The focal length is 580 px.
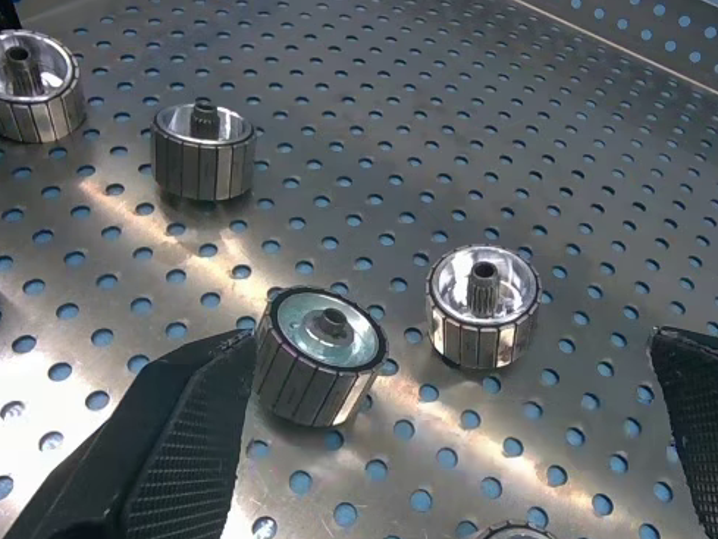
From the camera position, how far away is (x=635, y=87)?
36.8 cm

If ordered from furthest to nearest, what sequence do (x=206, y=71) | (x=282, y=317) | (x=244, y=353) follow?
(x=206, y=71) > (x=282, y=317) > (x=244, y=353)

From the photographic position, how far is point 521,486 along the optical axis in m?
0.186

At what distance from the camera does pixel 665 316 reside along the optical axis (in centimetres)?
24.7

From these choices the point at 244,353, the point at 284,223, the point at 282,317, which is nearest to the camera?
the point at 244,353

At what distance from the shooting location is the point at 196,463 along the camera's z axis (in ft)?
0.246

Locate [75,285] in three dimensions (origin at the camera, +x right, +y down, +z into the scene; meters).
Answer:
(-0.100, 0.006, 0.209)

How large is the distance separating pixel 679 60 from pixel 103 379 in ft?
1.307

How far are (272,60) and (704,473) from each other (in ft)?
0.963

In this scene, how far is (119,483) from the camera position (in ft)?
0.200

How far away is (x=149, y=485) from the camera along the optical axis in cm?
6.3

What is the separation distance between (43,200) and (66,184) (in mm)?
12

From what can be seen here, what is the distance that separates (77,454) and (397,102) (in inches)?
10.89

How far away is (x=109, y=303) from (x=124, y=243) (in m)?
0.028

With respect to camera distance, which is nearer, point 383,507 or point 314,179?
point 383,507

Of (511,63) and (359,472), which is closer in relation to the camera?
(359,472)

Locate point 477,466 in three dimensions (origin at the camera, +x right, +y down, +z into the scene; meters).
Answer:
(0.039, 0.065, 0.188)

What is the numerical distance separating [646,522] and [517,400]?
0.186 ft

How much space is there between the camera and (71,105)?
0.252 meters

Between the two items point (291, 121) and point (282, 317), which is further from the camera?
point (291, 121)

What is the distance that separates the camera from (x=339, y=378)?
0.162m

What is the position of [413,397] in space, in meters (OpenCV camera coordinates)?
(0.019, 0.044, 0.200)

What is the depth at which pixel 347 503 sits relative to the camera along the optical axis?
17.4 centimetres
